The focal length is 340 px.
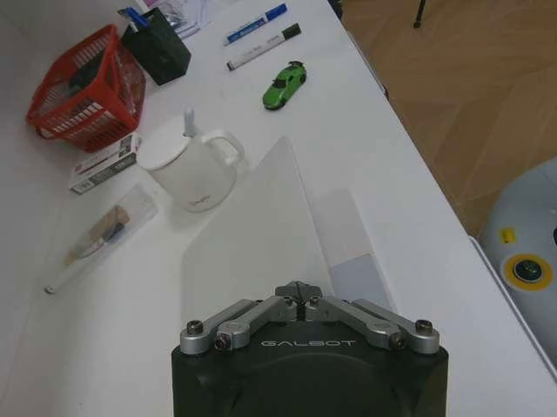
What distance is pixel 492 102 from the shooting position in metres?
1.329

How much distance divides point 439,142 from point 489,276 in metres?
1.179

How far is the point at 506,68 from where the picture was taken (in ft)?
4.581

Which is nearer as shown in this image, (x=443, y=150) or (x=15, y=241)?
(x=15, y=241)

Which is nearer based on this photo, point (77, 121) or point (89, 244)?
point (89, 244)

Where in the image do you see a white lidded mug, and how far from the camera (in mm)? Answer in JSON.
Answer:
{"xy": [191, 169], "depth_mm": 399}

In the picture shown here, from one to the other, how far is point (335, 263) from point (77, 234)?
44.6cm

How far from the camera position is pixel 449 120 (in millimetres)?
1358

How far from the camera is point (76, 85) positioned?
0.722m

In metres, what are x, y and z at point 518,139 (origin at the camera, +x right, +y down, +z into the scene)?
(0.833, -0.258, 1.185)

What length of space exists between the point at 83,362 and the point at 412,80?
5.387 ft

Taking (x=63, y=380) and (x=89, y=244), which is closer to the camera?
(x=63, y=380)

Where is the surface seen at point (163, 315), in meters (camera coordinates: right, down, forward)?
(-0.133, 0.118, 0.391)

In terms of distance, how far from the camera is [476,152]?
122.4cm

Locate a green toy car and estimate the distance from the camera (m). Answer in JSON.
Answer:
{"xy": [285, 85], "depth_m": 0.492}

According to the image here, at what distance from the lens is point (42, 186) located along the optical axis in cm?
60.0

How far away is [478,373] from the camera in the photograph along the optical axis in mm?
243

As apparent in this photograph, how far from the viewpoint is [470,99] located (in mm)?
1380

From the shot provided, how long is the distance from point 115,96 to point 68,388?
0.461m
